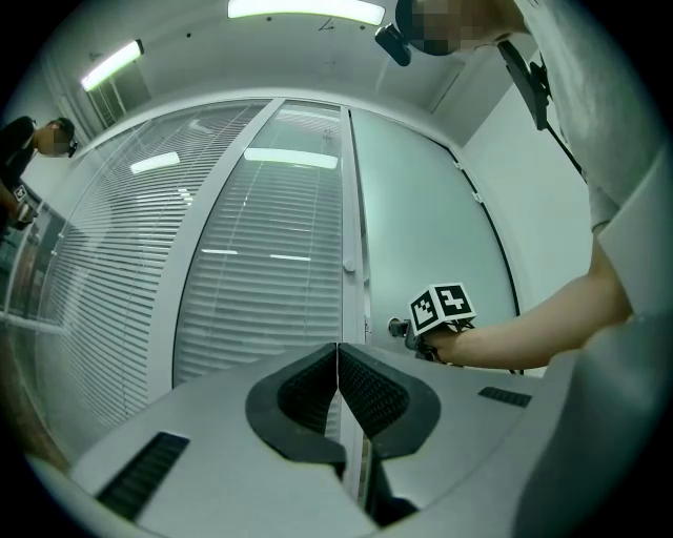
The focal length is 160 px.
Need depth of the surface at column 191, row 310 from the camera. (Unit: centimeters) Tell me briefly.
Estimated at 28.1 cm.

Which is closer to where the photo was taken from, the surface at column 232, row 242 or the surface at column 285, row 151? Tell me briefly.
It's the surface at column 232, row 242.

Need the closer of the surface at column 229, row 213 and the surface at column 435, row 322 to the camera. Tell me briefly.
The surface at column 435, row 322 is closer to the camera.

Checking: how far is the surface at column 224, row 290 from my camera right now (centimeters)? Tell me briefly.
Its depth is about 31.6 cm.

